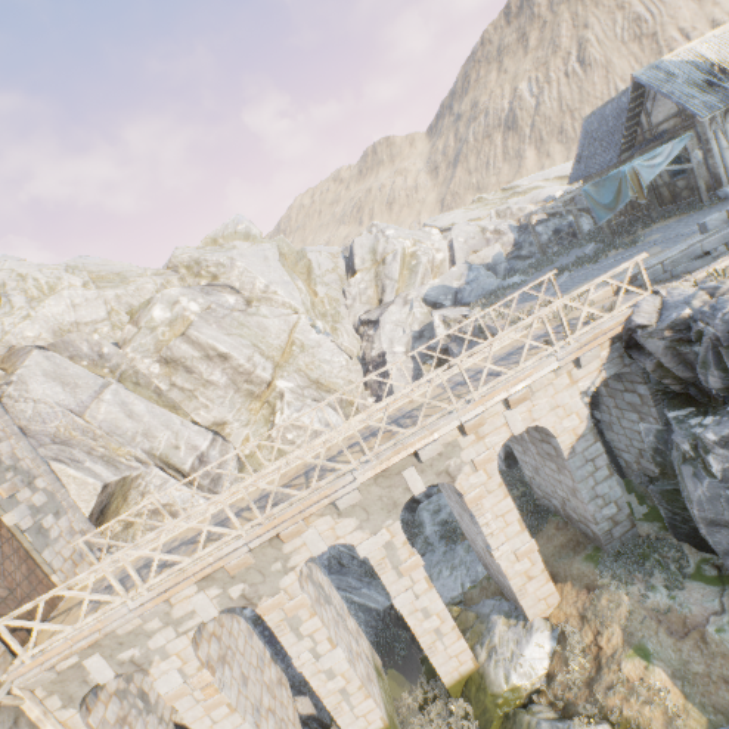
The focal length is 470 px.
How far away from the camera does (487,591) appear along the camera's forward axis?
15.6 metres

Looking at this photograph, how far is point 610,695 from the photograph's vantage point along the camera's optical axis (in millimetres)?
10145

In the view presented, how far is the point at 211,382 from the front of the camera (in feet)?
87.0

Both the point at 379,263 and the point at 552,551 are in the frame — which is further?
the point at 379,263

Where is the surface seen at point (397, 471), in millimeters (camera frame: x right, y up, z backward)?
(867, -2778, -11881)

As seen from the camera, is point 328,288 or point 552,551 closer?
point 552,551

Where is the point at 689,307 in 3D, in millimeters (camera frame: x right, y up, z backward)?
(7427, 1263, -10555)

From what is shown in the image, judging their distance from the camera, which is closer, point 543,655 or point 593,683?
point 593,683

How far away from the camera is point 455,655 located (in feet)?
41.2

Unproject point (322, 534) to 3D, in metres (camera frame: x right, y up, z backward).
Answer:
(-1.05, -4.35, -11.70)

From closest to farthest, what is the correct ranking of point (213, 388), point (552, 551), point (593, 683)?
1. point (593, 683)
2. point (552, 551)
3. point (213, 388)

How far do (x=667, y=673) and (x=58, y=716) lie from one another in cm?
1431

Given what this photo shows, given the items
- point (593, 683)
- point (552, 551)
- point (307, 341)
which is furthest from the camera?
point (307, 341)

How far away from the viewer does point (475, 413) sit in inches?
464

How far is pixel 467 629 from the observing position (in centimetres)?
1476

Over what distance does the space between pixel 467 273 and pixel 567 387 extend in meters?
19.1

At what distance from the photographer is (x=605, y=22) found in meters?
78.4

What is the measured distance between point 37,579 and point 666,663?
55.0 ft

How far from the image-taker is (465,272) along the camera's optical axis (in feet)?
100

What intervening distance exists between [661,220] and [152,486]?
2661cm

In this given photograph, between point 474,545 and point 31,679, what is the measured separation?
12506 mm

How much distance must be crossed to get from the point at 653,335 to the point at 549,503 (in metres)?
7.23

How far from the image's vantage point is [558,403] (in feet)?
40.8
